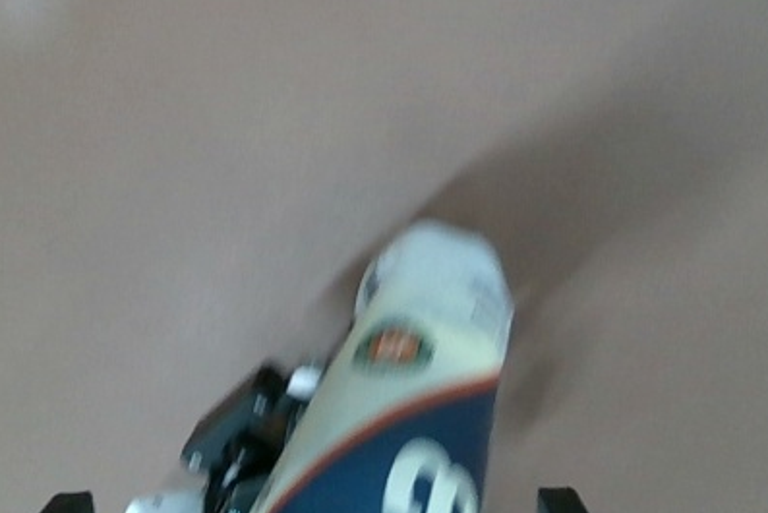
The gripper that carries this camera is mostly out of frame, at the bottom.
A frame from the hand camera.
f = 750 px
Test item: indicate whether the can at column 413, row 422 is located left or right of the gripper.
Right.
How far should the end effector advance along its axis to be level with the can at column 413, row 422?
8.8 centimetres.
